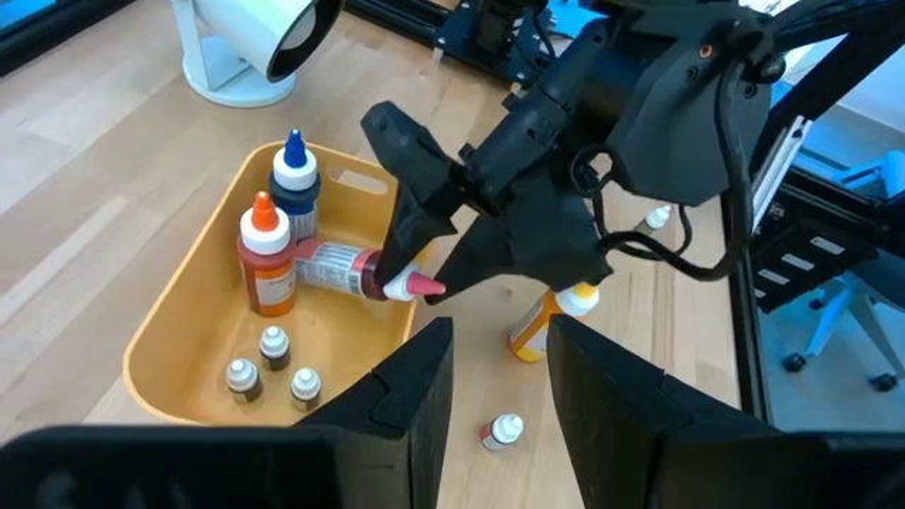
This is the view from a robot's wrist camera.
If the gripper pulled the blue-capped bottle at x=293, y=177 sideways toward itself, which way would the blue-capped bottle at x=293, y=177 slide, left or right, from the camera's view?
Answer:
Right
In which direction, leftward or rightward from the camera, would a sideways sweep of the orange-capped bottle at x=265, y=249 bring it into contact with the yellow bottle at x=573, y=301?
Answer:
Rightward
Scanning the image column by column from left to right, which do you reach first, the orange-capped bottle at x=265, y=249 or the yellow bottle at x=573, y=301?
Answer:
The orange-capped bottle
Hit the blue-capped bottle at x=293, y=177 from its left side, as seen in the image: would it move toward the picture's middle?
Answer:
Yes
